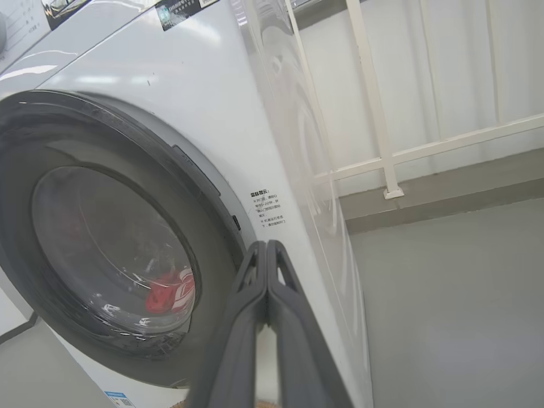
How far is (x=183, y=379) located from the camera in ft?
1.397

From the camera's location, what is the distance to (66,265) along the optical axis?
47.4 centimetres

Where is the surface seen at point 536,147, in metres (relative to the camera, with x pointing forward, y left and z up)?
(1.159, -1.068, 0.228)

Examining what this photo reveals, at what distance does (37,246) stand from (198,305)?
31.2cm

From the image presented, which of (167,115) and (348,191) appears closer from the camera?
(167,115)

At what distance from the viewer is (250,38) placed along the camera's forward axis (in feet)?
0.931

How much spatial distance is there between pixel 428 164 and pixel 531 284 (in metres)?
0.702

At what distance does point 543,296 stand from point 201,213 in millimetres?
804

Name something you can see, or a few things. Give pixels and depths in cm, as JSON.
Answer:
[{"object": "white railing", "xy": [383, 142], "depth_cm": 116.2}, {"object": "white washing machine", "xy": [213, 96], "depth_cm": 29.2}]

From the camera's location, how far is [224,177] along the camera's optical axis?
12.73 inches

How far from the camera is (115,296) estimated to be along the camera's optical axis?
1.679 ft

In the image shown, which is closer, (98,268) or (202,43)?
(202,43)

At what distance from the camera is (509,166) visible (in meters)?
1.110

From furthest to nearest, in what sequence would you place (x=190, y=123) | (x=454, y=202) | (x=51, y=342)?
(x=51, y=342)
(x=454, y=202)
(x=190, y=123)

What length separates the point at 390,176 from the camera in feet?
3.958

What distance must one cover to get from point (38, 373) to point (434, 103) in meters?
1.945

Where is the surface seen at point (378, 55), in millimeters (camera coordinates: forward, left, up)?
(1137, -408, 573)

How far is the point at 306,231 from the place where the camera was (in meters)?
0.331
